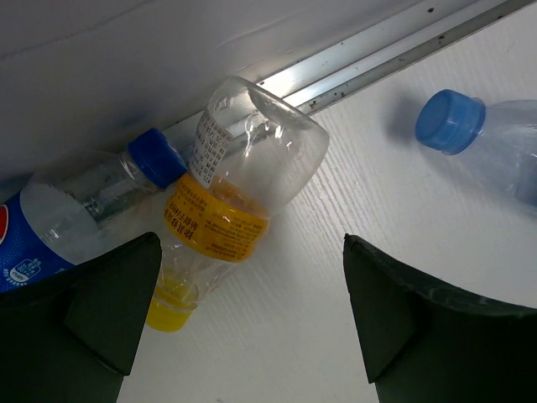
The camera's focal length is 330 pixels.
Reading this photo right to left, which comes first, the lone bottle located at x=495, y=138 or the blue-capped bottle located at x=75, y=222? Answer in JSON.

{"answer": "the lone bottle"}

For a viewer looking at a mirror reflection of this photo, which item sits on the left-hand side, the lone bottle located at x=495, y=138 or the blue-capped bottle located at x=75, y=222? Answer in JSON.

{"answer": "the lone bottle"}

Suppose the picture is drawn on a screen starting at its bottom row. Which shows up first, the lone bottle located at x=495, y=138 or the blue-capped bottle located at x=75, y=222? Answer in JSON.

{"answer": "the blue-capped bottle"}

